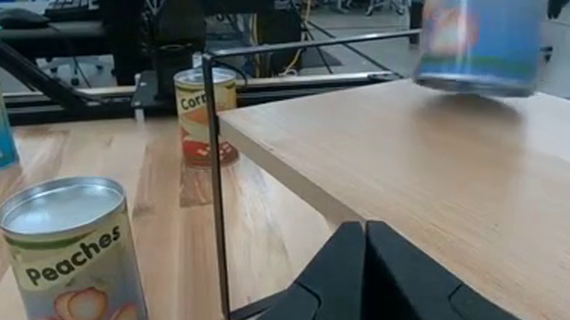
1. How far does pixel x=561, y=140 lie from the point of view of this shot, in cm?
It's 22.6 centimeters away.
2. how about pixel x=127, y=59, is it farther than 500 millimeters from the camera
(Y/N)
Y
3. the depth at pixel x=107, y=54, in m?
Close to 1.151 meters.
